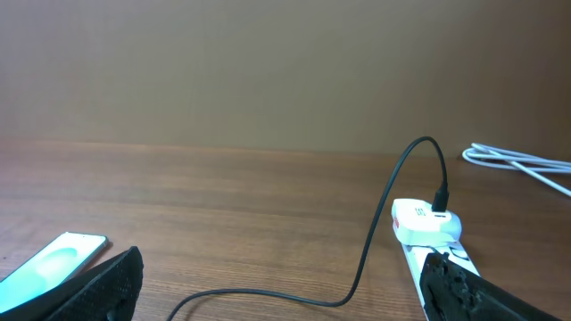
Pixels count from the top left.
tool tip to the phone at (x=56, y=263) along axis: 17.7 centimetres
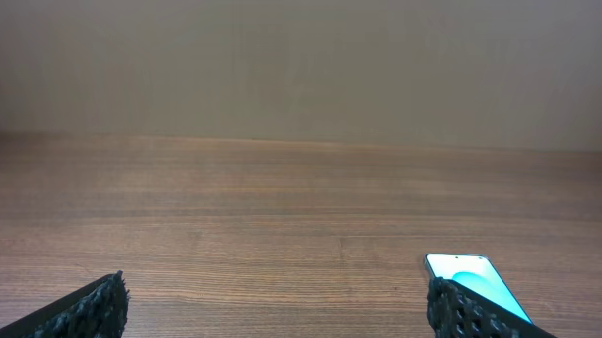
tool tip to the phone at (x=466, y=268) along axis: 19.2 centimetres
